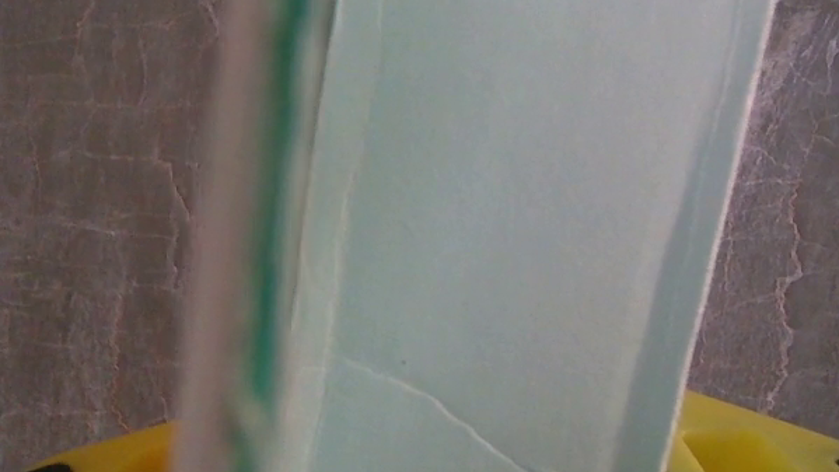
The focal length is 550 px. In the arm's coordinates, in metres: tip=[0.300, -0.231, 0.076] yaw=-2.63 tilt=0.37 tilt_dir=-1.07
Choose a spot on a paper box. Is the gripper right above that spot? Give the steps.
Paper box: pixel (560, 140)
Going straight down, the gripper lands at: (448, 401)
Gap right in the image ~ 0.013 m
Gap up in the image ~ 0.043 m
Image right, in the arm's axes = (cos(yaw), sin(yaw)) = (cos(-2.63), sin(-2.63)) = (-0.872, -0.490)
Image up, in the arm's axes = (-sin(yaw), cos(yaw)) = (0.490, -0.872)
Move = gap right * image right + gap up * image up = 0.013 * (-0.872, -0.490) + 0.043 * (0.490, -0.872) = (0.010, -0.044) m
Target = tip + move = (0.300, -0.231) + (0.010, -0.044) = (0.310, -0.275) m
Length of the move = sqrt(0.010**2 + (-0.044)**2) = 0.045 m
Lined up (within 0.02 m)? 0.045 >= 0.02, so no
